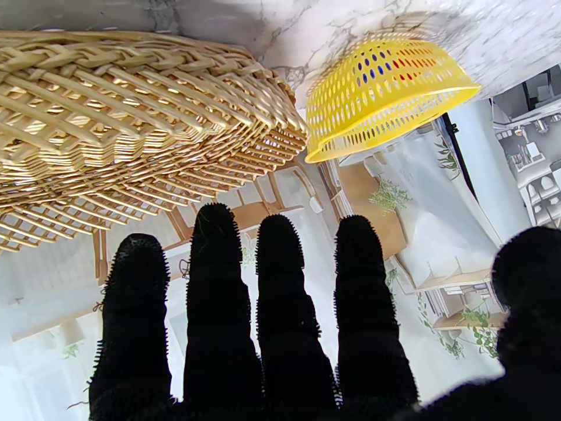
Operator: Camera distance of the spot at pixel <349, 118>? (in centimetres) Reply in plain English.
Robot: The estimated depth of the spot at pixel <349, 118> from the camera is 27.7 centimetres.
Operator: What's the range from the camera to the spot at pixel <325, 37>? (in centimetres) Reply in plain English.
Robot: The range from the camera to the spot at pixel <325, 37> is 25.6 centimetres.
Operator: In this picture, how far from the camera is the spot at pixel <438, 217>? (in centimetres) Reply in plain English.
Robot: The range from the camera to the spot at pixel <438, 217> is 115.1 centimetres.
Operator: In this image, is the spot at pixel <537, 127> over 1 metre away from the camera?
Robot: yes
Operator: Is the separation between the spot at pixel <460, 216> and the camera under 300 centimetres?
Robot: yes
